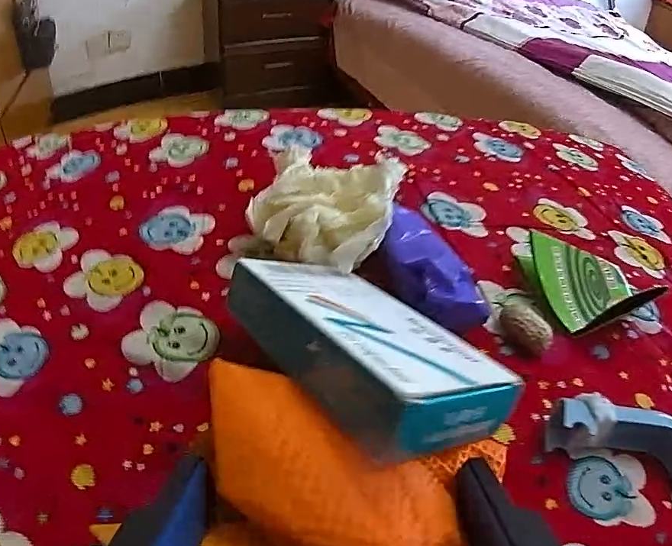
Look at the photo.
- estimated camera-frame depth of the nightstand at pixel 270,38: 147.9 cm
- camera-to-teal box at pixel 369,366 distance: 10.2 cm
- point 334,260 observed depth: 17.7 cm
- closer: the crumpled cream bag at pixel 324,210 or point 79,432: point 79,432
